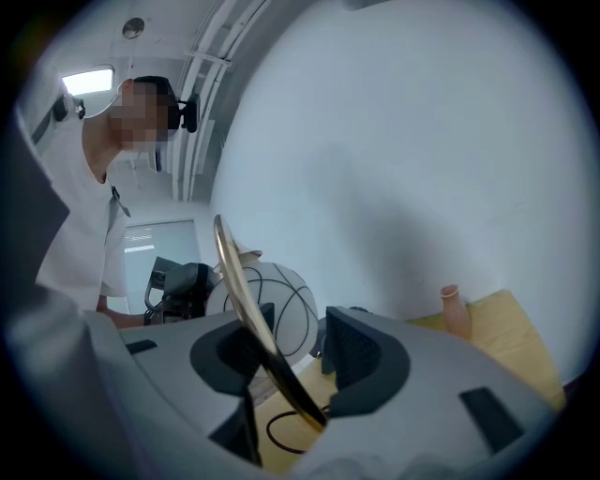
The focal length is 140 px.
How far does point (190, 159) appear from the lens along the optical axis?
1382 mm

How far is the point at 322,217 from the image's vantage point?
21.91 inches

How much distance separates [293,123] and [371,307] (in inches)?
34.50

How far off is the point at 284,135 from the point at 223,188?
3.743ft

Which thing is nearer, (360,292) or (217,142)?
(360,292)

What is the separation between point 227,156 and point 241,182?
57.2 cm

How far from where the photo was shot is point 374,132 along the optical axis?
0.357 m

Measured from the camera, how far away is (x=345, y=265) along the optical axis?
20.00 inches

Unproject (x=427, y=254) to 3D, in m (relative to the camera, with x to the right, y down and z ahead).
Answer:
(0.349, 0.047, 0.310)

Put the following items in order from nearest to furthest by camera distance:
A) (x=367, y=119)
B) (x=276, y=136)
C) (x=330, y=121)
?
(x=367, y=119) → (x=330, y=121) → (x=276, y=136)

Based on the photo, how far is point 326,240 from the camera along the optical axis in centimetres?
55.5

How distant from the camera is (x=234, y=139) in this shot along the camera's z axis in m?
1.121

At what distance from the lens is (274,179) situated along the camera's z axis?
74.6 centimetres

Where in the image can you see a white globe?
[274,314]

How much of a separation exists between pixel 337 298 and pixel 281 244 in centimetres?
40.5

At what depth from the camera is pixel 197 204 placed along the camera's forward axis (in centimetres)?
201.6

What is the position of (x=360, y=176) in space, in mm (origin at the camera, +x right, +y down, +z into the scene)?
(195, -200, 422)

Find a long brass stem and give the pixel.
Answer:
(246, 300)
